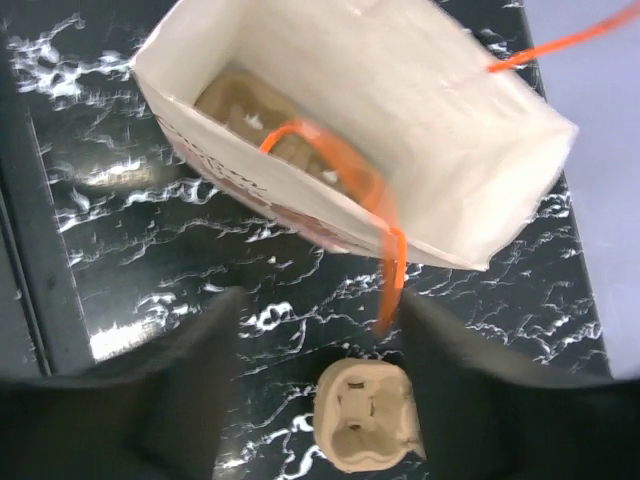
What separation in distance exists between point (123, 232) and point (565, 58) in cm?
66.0

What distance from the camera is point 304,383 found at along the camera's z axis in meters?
0.45

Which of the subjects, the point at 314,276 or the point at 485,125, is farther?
the point at 314,276

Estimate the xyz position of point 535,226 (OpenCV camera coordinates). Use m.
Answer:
(0.327, -0.027, 0.602)

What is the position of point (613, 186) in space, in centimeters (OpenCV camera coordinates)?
(42.7, -8.5, 57.1)

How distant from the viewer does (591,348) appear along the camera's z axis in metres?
0.63

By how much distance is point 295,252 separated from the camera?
1.499ft

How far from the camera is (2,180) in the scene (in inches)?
14.20

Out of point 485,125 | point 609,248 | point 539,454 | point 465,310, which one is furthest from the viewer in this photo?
point 609,248

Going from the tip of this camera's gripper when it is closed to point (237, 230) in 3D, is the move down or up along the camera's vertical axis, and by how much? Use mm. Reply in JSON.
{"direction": "up", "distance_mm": 35}

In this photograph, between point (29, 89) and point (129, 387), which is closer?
point (129, 387)

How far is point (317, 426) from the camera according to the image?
397 millimetres

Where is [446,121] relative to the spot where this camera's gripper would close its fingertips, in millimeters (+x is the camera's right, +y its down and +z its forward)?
(84, -102, 114)

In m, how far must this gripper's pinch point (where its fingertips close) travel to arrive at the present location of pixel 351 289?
0.33

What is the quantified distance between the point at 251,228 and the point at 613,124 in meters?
0.53

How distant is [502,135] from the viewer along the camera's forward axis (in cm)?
26.9

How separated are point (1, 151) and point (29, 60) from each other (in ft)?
0.30

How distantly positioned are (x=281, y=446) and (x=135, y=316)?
21.4 cm

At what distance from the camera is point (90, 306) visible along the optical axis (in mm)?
378

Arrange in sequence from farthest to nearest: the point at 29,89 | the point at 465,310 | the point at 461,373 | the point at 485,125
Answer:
the point at 465,310
the point at 29,89
the point at 485,125
the point at 461,373

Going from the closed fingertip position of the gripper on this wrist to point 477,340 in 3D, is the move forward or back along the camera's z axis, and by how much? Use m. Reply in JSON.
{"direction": "back", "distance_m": 0.053}

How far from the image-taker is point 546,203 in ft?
2.01

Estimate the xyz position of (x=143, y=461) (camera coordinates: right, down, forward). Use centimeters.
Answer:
(-3.4, 4.1, 7.3)

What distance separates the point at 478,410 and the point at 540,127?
0.24 meters

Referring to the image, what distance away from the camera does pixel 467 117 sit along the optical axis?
275mm

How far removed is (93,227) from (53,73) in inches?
6.14

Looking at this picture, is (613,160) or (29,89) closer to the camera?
(29,89)
